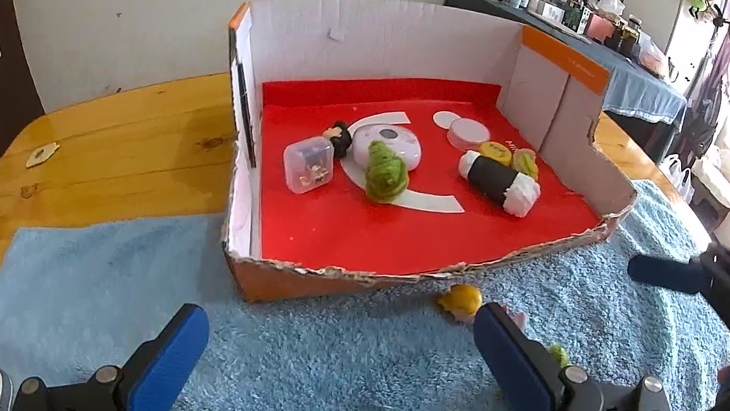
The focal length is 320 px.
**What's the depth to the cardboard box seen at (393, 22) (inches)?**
10.1 in.

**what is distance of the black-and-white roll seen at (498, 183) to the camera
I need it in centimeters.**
21.2 cm.

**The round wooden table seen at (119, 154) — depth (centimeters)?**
25.7 cm.

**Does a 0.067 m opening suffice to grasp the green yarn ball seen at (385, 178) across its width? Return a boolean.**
True

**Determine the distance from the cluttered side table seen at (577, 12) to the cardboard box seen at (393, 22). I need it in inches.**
49.5 in.

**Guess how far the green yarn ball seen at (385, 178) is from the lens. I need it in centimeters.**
19.7 cm.

